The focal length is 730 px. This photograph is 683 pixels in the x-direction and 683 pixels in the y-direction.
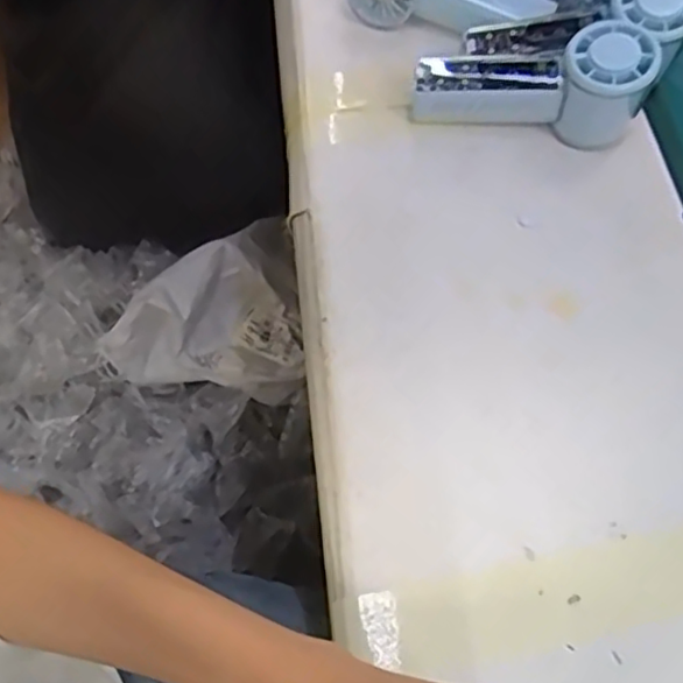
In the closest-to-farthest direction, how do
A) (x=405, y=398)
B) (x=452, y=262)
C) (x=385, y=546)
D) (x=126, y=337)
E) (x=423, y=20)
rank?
(x=385, y=546) < (x=405, y=398) < (x=452, y=262) < (x=423, y=20) < (x=126, y=337)

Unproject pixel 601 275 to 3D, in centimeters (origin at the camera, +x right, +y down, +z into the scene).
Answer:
(16.3, -3.8, 48.9)

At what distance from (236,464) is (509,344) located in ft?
2.564

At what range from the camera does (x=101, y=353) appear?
3.872 feet

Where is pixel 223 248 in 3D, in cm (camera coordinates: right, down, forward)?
(-19.4, -14.5, 118.8)

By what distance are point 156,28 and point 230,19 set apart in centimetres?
11.4

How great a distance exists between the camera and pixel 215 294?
1.204m

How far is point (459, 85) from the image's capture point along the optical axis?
0.512 m

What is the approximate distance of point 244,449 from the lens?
3.751 feet

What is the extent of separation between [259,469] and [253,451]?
3.7 cm

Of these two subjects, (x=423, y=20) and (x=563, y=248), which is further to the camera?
(x=423, y=20)

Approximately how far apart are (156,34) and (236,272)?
37.5 centimetres

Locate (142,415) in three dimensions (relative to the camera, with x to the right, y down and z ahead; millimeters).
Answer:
(-329, 124, 1167)

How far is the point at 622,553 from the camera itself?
39.5cm

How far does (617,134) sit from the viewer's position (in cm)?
53.2

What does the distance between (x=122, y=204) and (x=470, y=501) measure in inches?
35.34

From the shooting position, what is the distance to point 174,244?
1.165 meters

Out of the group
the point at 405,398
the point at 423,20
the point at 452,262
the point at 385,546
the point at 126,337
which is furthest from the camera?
the point at 126,337

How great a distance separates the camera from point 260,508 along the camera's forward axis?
1.116 metres

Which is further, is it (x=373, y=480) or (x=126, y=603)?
(x=373, y=480)

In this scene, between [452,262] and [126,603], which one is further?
[452,262]

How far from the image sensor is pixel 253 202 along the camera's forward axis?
3.361 ft

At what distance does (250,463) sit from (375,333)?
2.487 feet
